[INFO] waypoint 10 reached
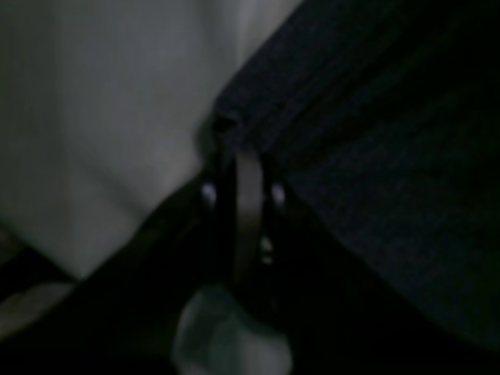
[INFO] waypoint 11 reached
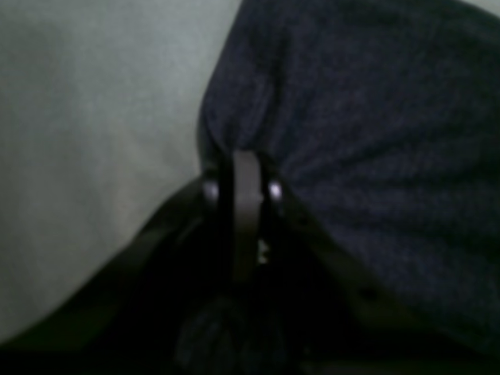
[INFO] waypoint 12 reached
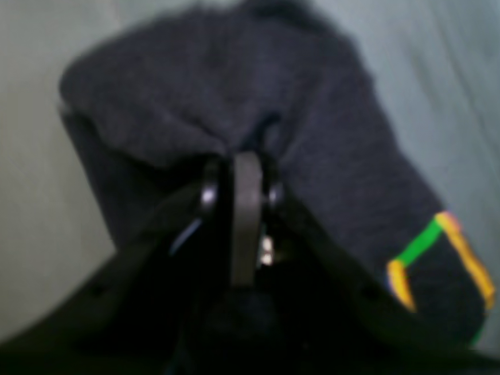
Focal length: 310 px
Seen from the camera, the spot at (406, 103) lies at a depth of 26.0 cm.
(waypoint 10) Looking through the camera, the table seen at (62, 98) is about 11.8 cm away.
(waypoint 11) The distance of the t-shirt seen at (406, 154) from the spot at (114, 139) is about 11.3 cm.
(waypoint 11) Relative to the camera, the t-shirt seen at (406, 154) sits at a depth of 11.7 cm.
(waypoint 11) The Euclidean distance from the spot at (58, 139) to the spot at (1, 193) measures 3.1 cm.
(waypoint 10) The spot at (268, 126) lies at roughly 11.5 cm from the camera.
